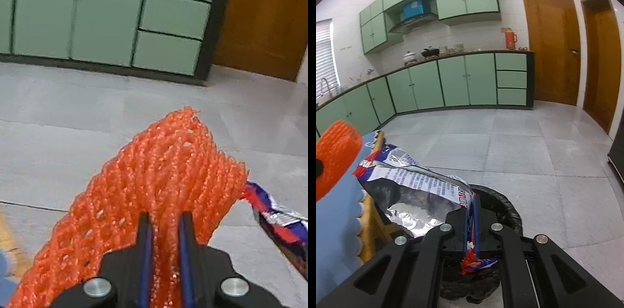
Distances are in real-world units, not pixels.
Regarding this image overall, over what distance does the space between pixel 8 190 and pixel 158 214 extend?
101.3 cm

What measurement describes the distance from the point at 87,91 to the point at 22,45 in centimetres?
54.9

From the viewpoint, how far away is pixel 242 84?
7.619 ft

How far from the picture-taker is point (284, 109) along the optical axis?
2.06 metres

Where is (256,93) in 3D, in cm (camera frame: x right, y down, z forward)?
(68.9, -40.9, 220.1)

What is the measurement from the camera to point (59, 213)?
97.9cm

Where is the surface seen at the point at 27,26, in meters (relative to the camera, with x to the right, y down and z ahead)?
(-0.740, -0.733, 1.779)

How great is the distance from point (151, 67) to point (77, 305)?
199.1cm

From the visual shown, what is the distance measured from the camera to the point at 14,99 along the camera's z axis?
1.52 m

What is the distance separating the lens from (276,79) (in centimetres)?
261.9

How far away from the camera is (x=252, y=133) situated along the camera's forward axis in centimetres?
167.8

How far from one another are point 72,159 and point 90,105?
0.46m

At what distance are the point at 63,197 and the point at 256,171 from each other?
0.79 m

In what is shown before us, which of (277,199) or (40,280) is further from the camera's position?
(277,199)

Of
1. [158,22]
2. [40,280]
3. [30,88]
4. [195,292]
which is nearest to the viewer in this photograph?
[195,292]

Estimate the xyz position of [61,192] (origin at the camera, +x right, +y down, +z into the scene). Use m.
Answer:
(-0.298, 0.123, 1.061)

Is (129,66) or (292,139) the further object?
(129,66)

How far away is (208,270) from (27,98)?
5.362 feet

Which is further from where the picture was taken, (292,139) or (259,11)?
(259,11)

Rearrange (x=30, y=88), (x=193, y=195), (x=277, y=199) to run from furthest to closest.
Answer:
(x=30, y=88), (x=277, y=199), (x=193, y=195)

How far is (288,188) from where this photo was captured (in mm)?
1311

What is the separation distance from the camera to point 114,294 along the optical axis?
7.5 cm

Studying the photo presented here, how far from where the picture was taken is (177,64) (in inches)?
77.91
